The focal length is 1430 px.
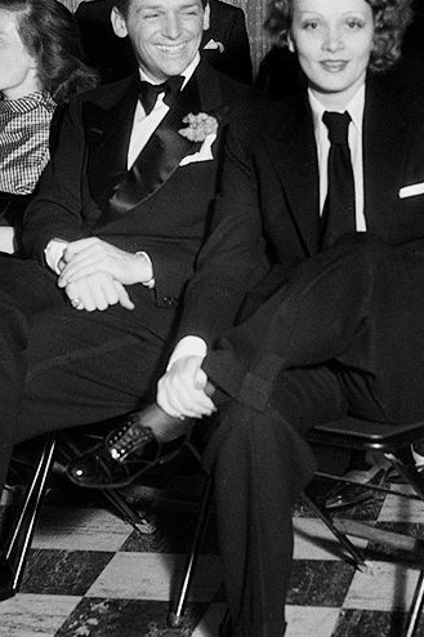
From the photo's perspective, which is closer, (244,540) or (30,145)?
(244,540)

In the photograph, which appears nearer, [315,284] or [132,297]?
[315,284]

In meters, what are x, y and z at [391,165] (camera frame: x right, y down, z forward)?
(0.38, -0.32, 3.02)

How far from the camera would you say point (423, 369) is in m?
2.78

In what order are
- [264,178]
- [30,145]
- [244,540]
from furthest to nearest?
[30,145] → [264,178] → [244,540]

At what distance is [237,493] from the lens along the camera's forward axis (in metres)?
2.61

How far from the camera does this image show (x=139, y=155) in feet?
11.3

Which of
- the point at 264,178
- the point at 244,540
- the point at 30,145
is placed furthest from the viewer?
the point at 30,145

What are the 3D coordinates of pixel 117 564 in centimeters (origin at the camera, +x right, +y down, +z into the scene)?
(-23, 60, 348)

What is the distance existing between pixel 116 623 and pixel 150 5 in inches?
57.7

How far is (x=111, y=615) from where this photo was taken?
318 centimetres

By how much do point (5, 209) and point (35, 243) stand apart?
0.41 m

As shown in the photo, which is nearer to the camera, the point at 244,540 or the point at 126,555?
the point at 244,540

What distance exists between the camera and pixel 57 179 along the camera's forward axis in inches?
139

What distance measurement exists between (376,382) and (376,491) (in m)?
1.26

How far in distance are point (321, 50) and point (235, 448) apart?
3.10 feet

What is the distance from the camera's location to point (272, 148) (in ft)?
10.2

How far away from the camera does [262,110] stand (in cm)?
322

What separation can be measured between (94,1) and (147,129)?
1.91 meters

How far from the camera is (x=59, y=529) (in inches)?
146

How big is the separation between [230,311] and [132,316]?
312 mm

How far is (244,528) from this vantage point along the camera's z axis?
2611 mm

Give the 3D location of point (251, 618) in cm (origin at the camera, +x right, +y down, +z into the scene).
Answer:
(7, 55, 263)
